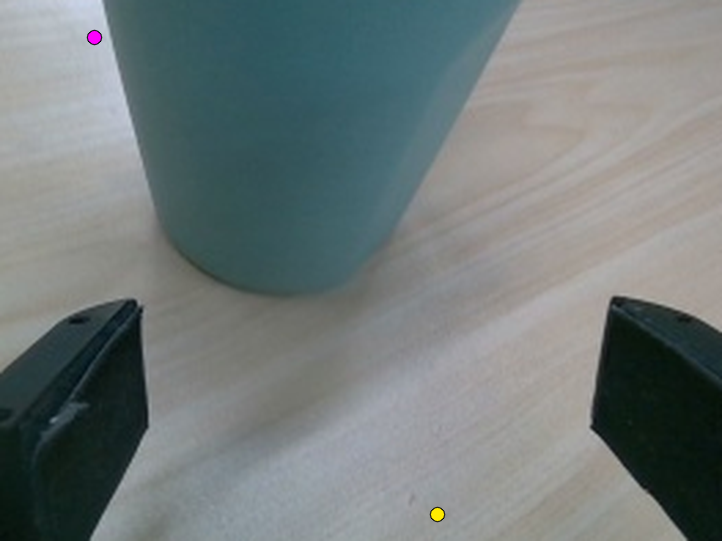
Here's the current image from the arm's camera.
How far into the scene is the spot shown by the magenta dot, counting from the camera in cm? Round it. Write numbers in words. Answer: Twenty-one centimetres
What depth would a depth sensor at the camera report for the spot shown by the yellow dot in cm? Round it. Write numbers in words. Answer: Fourteen centimetres
